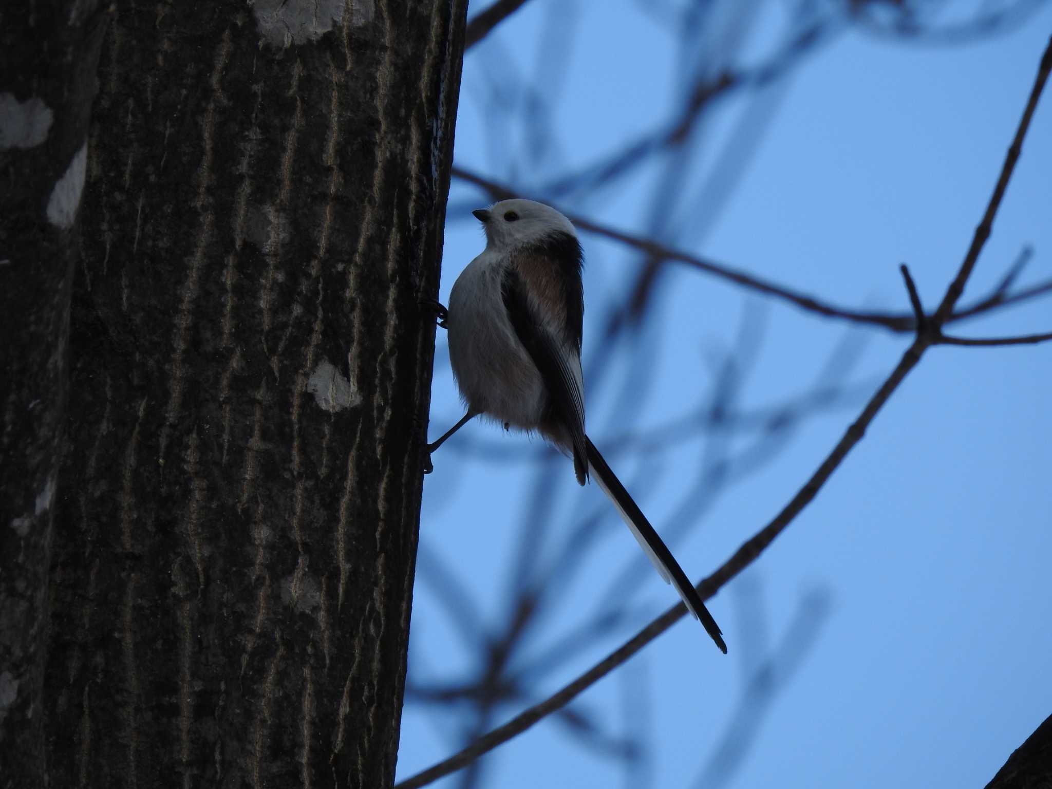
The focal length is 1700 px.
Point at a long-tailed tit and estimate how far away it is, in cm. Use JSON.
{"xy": [539, 355], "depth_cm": 43.5}
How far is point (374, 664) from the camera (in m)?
0.315
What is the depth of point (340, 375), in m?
0.321
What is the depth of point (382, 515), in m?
0.322
